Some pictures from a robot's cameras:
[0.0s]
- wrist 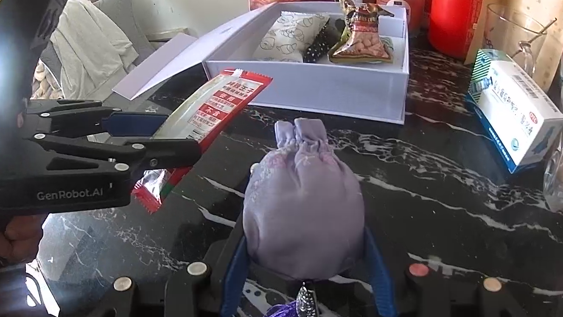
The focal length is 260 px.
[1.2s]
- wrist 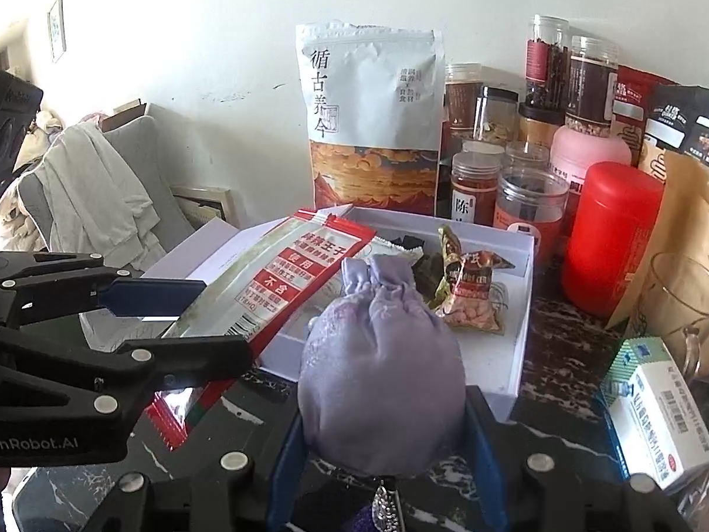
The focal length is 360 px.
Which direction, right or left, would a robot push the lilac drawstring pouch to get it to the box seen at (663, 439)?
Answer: Right.
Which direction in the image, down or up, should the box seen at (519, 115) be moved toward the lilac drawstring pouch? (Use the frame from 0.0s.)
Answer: Down.
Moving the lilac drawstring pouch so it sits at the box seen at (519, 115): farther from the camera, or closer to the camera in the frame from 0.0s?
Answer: Farther.
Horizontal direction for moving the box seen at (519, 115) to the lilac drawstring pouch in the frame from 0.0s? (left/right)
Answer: Left.
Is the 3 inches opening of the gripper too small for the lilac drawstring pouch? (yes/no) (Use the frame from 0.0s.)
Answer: No.
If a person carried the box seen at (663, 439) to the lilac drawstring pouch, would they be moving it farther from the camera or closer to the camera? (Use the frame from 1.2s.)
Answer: Closer.
